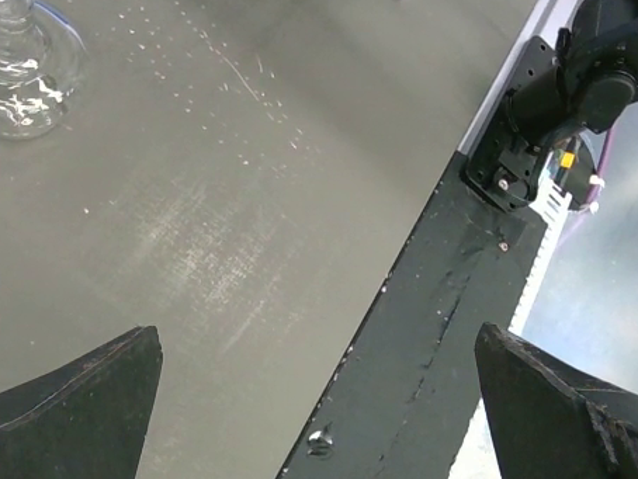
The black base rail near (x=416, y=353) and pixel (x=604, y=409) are 331 millimetres apart.
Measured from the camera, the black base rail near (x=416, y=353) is 410 millimetres away.
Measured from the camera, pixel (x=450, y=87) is 499 millimetres away.
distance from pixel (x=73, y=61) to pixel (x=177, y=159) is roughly 87 millimetres
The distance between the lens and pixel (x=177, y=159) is 364 millimetres.
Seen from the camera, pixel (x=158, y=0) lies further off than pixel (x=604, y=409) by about 301 millimetres.
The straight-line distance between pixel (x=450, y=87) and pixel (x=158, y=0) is 257 millimetres.
